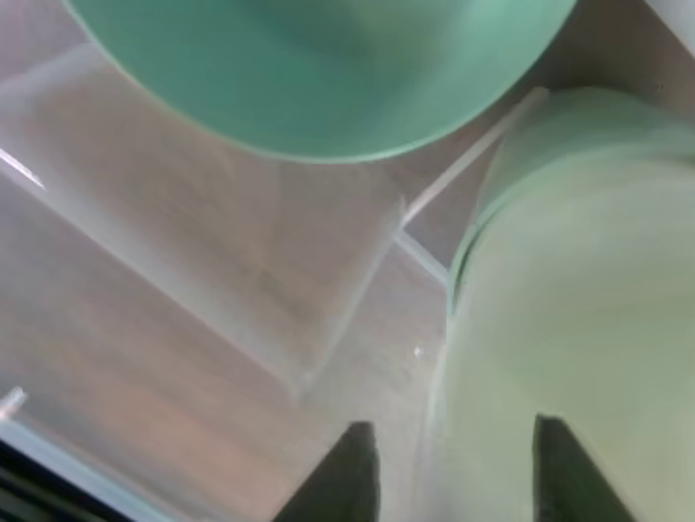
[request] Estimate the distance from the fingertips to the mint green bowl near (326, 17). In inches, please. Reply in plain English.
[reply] The Euclidean distance from the gripper fingertips to the mint green bowl near (326, 17) is 5.0 inches.
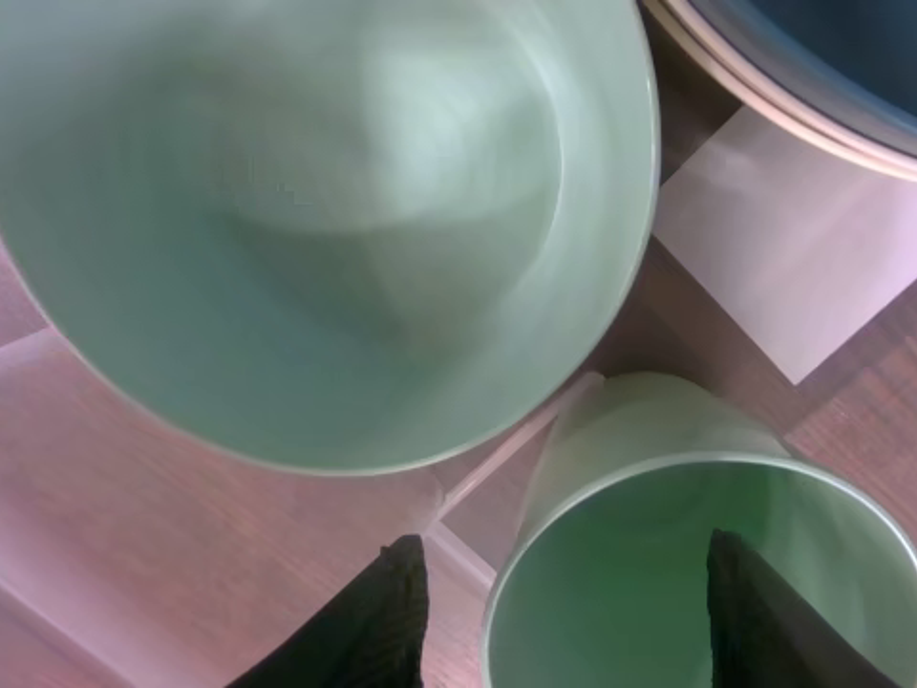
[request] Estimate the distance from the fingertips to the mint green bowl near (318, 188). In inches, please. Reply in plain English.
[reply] The Euclidean distance from the gripper fingertips to the mint green bowl near (318, 188) is 4.3 inches.
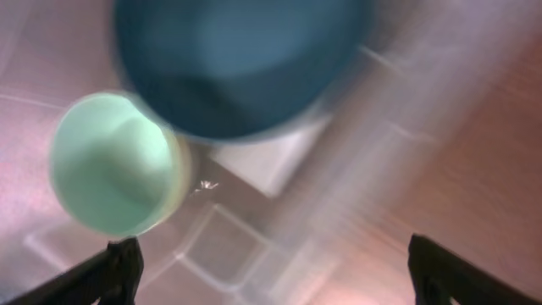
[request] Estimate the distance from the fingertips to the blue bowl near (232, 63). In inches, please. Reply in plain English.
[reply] The Euclidean distance from the gripper fingertips to the blue bowl near (232, 63) is 7.2 inches.
